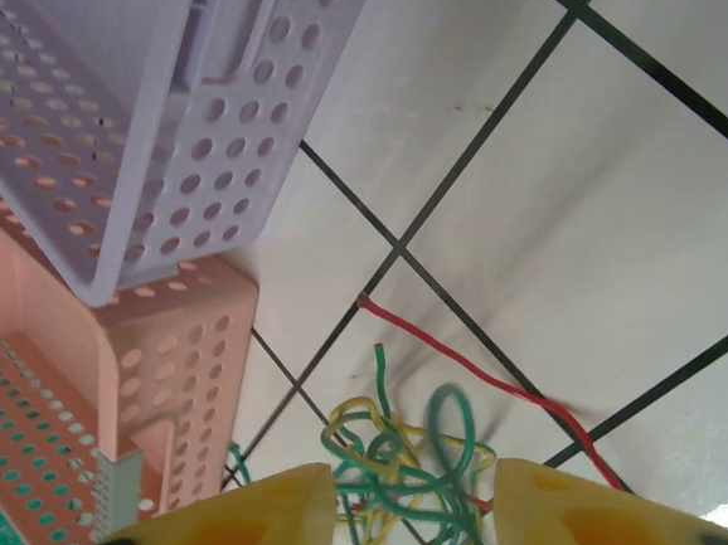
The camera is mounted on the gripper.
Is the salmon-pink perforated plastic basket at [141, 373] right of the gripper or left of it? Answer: left
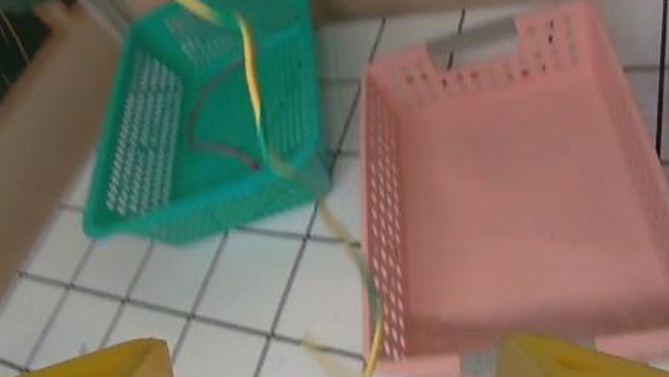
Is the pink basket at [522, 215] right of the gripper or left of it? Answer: right
